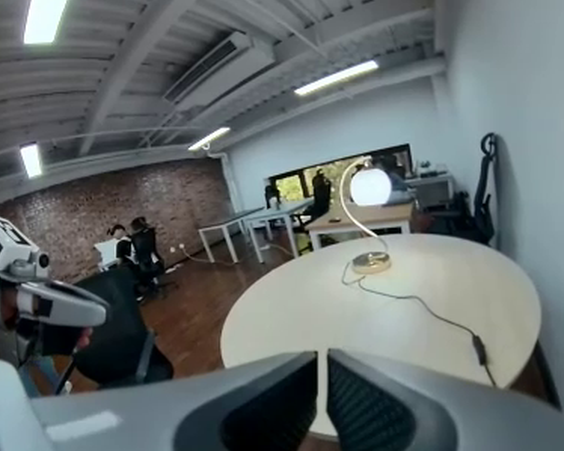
<question>I'd like the distance from the camera to the point at <196, 145>. I need it in m.</question>
<answer>about 4.68 m</answer>
<question>How much is the distance from the point at <489, 157> to the point at <202, 248> (m)?</question>
<answer>about 5.96 m</answer>
<question>i need the depth for the point at <122, 150>
I need it in m.</question>
<answer>about 4.20 m</answer>
<question>Could you check if the point at <248, 258> is closer to the camera than 5.4 m? (Y/N)</question>
<answer>Y</answer>
